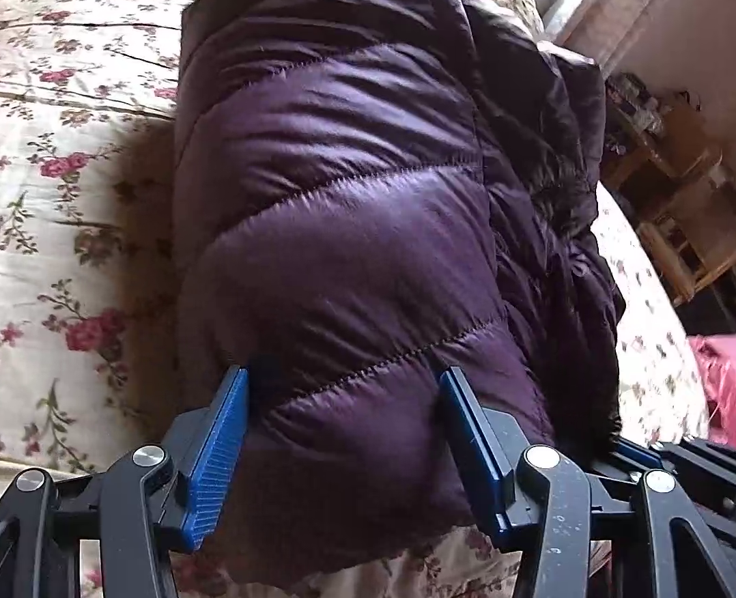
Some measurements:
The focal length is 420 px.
how far away is the point at x=615, y=167 from the point at x=469, y=325
Measure in mm.
1796 millimetres
how far away is the point at x=474, y=235 from the point at x=472, y=151
Measure in mm.
40 millimetres
how far away is the point at x=197, y=364 from the point at x=682, y=79
Measure in mm.
2469 millimetres
Of the point at x=472, y=151 and the point at x=197, y=364, is the latter farther from the camera? Return a boolean.
False
Less than 200 millimetres between the lens and the point at x=469, y=325? Return a boolean.
True
